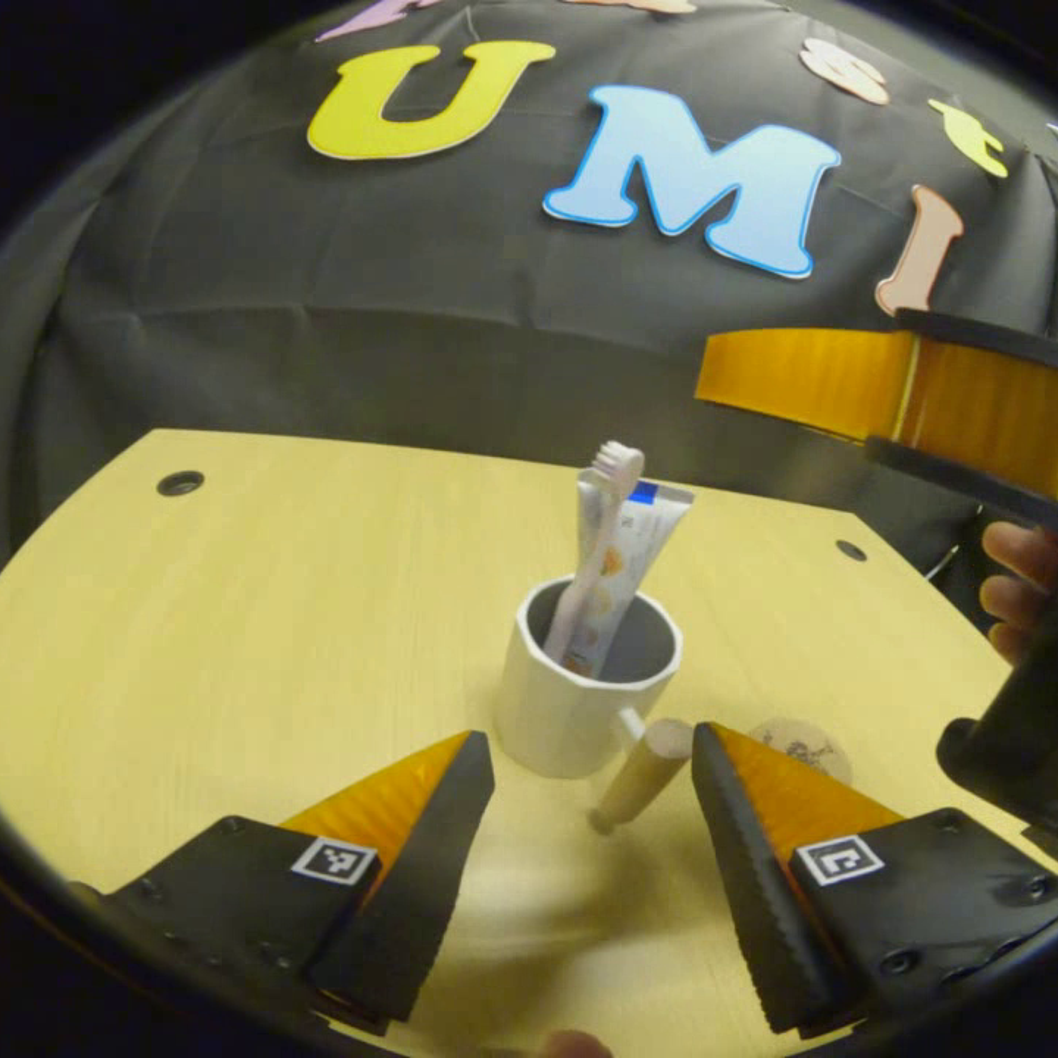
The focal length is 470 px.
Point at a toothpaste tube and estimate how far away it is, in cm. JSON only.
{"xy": [653, 509], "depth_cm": 20.7}
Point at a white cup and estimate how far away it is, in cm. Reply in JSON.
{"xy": [569, 717], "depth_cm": 21.6}
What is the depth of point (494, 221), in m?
0.46
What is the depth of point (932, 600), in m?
0.62
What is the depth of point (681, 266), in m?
0.53
